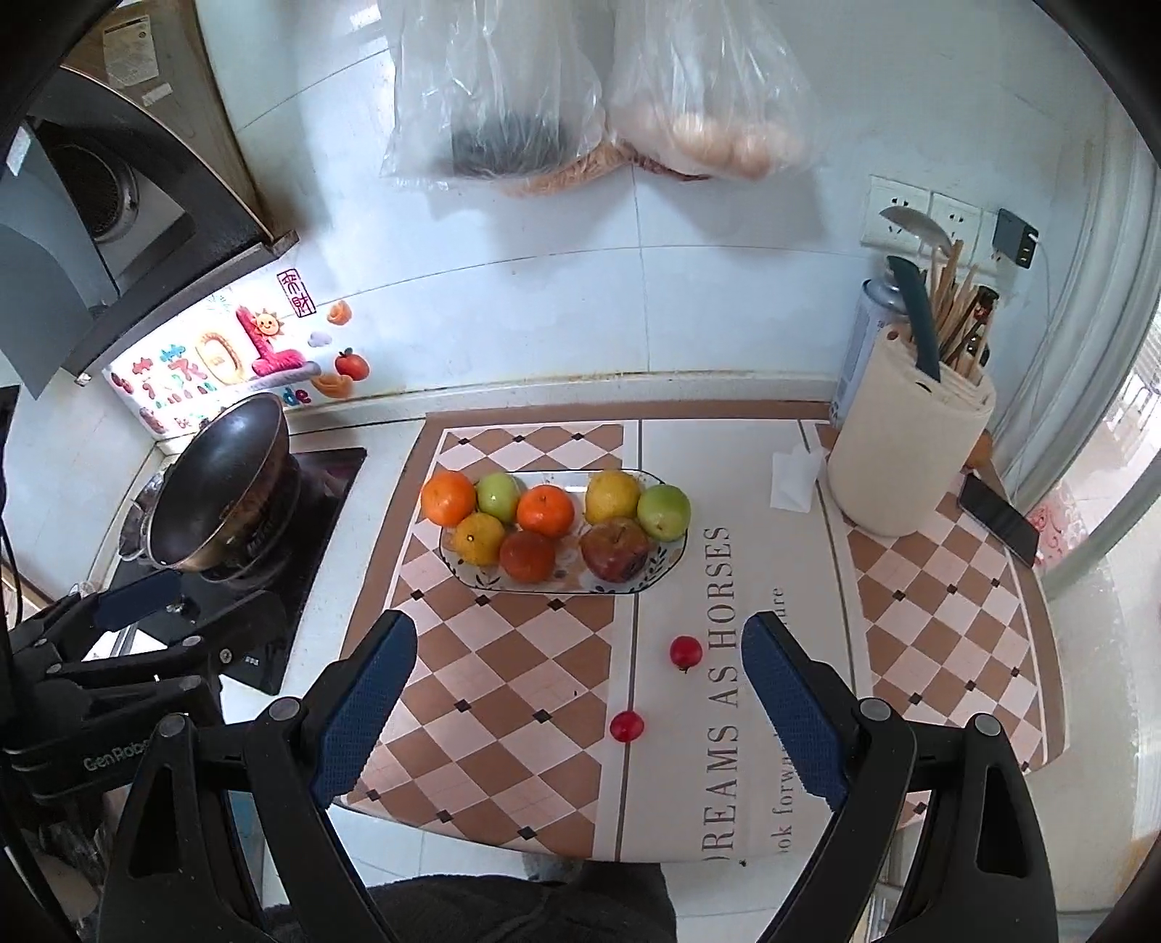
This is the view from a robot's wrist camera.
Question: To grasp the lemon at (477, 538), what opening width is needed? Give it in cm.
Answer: 5.2 cm

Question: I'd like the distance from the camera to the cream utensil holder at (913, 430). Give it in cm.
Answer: 33.6 cm

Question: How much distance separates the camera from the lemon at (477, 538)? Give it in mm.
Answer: 459 mm

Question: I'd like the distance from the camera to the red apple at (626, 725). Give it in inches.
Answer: 14.3 in

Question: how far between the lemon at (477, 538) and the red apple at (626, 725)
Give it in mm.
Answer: 238 mm

